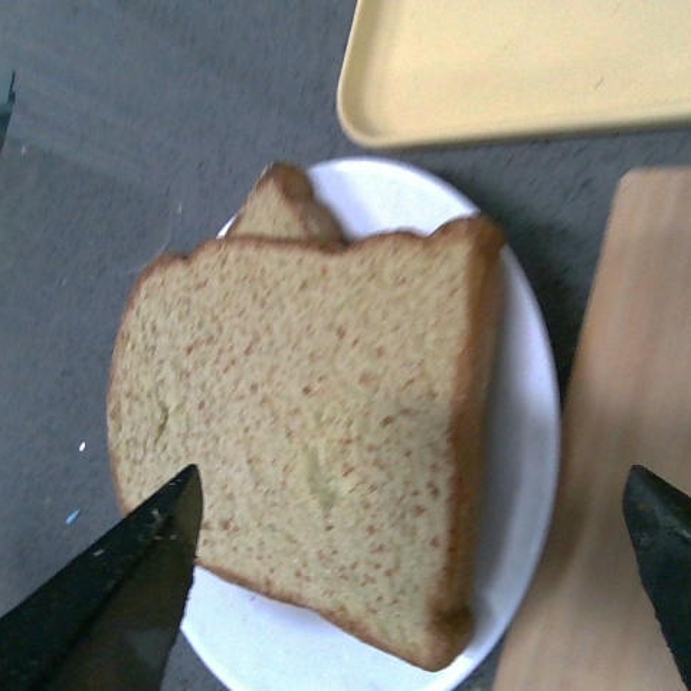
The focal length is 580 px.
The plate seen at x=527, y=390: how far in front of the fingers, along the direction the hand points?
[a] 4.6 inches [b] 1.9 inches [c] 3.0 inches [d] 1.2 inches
b
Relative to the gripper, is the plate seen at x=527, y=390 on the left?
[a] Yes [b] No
b
